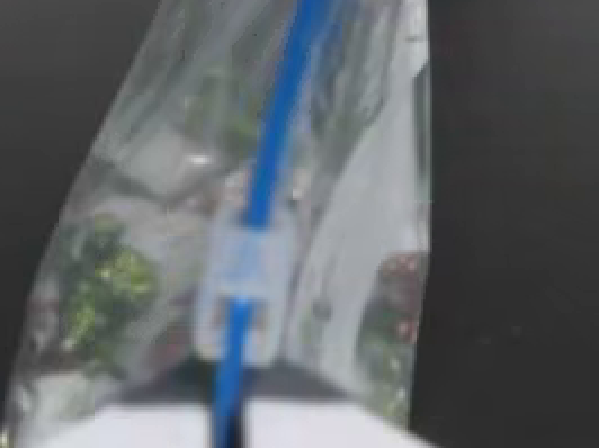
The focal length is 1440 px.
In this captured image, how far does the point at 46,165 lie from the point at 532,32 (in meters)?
0.14

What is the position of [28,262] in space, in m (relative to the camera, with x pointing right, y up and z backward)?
(-0.060, -0.008, -0.313)

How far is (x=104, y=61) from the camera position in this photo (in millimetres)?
358

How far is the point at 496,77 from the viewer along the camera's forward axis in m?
0.37

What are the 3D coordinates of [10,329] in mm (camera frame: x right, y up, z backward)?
(-61, -22, -300)

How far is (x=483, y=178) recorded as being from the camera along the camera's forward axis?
1.141 feet

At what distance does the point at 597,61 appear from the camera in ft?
1.25

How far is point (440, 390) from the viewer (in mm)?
304

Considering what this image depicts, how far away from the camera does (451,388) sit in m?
0.30

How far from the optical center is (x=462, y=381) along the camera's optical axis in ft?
1.00

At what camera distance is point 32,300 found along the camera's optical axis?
29.9 centimetres

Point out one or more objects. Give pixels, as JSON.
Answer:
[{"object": "small white slider", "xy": [235, 278]}]

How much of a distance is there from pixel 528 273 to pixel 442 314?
25 mm
